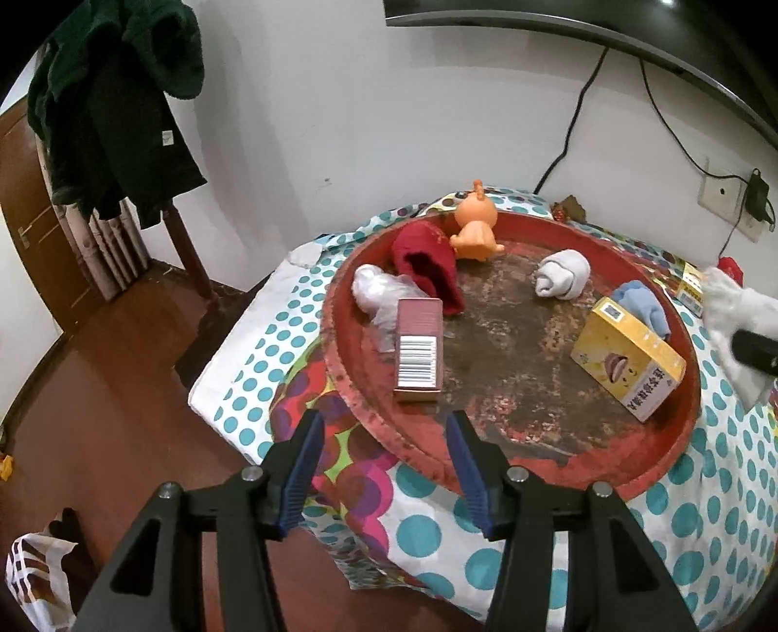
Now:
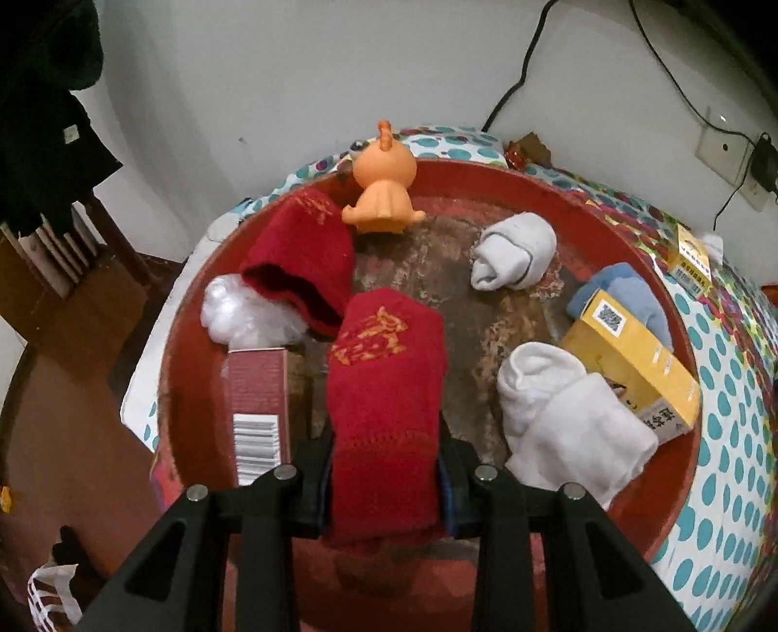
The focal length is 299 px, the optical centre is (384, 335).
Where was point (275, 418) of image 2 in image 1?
[434, 339]
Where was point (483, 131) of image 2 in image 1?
[534, 194]
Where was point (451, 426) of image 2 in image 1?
[528, 373]
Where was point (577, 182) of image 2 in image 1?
[606, 234]
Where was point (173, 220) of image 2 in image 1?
[241, 246]
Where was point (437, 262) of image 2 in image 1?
[510, 281]
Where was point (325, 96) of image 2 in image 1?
[409, 153]
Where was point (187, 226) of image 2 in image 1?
[253, 255]
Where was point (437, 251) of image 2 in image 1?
[509, 274]
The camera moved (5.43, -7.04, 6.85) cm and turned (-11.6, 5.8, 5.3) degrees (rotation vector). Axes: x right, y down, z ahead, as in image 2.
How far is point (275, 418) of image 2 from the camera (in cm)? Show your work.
Match in image 1: (434, 339)
Lens distortion: too large to triangulate
Depth by eye ≈ 11.3 cm
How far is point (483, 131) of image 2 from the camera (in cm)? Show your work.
Match in image 1: (534, 194)
Lens distortion: too large to triangulate
Depth by eye ≈ 30.8 cm
